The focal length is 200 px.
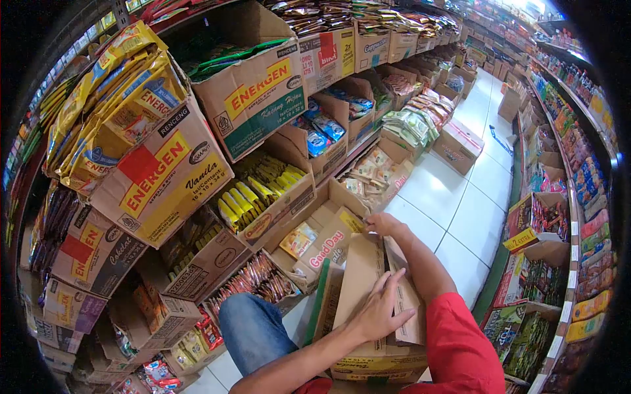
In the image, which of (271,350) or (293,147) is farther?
(293,147)

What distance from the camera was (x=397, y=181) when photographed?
0.829 metres

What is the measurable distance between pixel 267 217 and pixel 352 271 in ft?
0.938

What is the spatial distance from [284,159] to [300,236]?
31.7 centimetres

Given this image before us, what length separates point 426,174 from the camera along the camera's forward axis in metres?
0.953

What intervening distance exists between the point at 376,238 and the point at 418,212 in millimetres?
367

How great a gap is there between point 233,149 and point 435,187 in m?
0.952

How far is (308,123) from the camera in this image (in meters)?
0.662

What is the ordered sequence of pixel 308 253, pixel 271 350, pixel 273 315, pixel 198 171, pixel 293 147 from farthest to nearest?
pixel 308 253 > pixel 293 147 > pixel 273 315 > pixel 271 350 > pixel 198 171

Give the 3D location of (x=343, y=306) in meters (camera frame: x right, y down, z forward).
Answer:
(0.063, 0.222, 0.404)

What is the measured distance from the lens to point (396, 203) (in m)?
0.924

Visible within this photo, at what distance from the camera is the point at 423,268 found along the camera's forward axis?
37.6 cm

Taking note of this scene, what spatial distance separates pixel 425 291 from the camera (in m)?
0.346

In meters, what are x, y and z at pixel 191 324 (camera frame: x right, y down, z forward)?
(-0.413, 0.400, 0.500)

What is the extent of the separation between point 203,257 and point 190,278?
0.087 meters

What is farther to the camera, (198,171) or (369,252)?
(369,252)

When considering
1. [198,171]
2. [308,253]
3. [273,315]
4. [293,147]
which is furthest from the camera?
[308,253]

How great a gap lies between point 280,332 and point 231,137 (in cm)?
50.0

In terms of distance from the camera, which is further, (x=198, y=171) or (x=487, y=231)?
(x=487, y=231)

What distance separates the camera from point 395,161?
0.931 metres

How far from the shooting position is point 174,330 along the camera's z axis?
0.433m

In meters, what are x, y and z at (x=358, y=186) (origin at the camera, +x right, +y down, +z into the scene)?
(0.193, -0.086, 0.890)

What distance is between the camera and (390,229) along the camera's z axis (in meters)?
0.535
